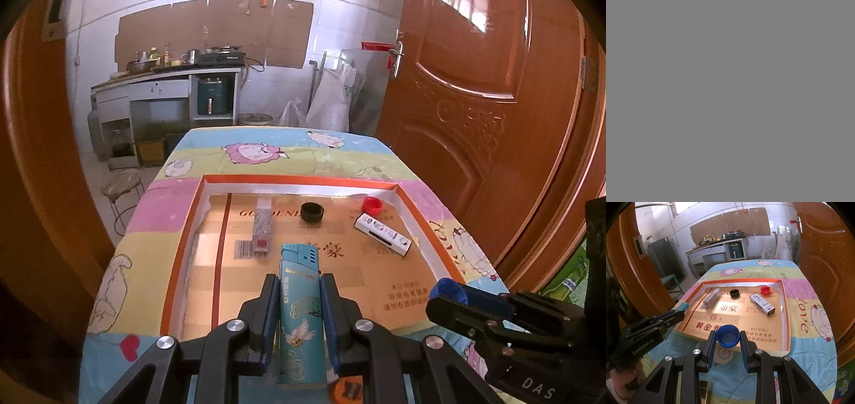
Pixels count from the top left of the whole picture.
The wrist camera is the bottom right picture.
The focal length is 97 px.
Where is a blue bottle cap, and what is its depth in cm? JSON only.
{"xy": [728, 335], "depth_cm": 12.4}
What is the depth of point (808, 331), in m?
0.156
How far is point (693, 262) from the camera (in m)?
1.816
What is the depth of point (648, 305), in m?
0.258
